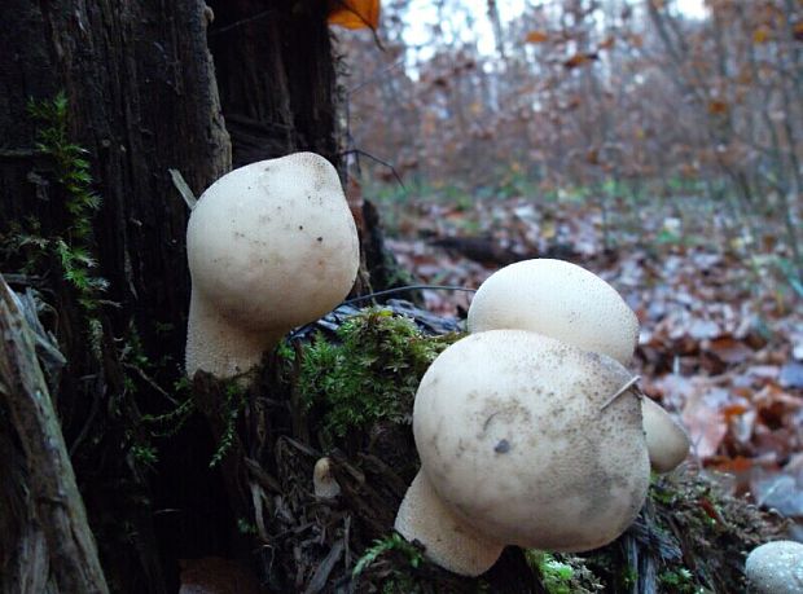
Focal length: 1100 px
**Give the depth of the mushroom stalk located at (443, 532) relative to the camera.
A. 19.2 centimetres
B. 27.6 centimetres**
A

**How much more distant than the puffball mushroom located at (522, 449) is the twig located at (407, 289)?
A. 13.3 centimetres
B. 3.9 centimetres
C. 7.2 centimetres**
C

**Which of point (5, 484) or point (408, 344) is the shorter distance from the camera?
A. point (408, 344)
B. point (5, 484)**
B

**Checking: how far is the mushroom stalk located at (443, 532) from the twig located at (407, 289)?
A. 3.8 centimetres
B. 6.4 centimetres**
B

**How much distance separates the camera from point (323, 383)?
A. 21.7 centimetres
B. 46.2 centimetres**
A

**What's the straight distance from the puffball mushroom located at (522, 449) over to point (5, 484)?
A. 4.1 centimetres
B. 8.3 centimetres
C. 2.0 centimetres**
B

